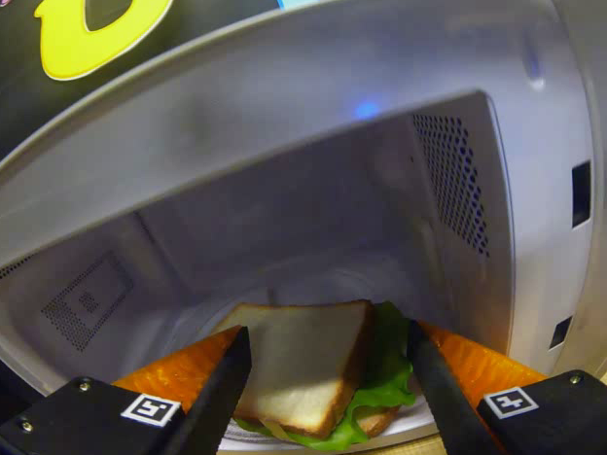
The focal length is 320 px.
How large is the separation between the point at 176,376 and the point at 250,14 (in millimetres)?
481

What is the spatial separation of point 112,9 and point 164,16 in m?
0.117

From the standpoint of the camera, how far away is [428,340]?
0.402 ft

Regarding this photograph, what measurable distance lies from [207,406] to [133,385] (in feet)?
0.095

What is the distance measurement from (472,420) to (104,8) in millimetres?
659

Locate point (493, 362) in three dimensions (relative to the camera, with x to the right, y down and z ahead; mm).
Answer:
(70, 61, 93)

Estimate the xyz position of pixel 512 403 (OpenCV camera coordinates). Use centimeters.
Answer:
(5.6, 5.9, 6.0)

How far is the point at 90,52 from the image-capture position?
12.75 inches

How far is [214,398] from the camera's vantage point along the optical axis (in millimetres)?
90

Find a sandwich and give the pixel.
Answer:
(310, 368)

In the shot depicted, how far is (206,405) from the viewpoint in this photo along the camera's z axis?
0.267ft

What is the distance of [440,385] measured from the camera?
9.2 cm

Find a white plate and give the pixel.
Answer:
(417,423)

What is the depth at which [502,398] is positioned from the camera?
0.065 meters

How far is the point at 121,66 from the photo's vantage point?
35.4 cm

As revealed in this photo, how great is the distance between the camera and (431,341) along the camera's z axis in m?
0.121
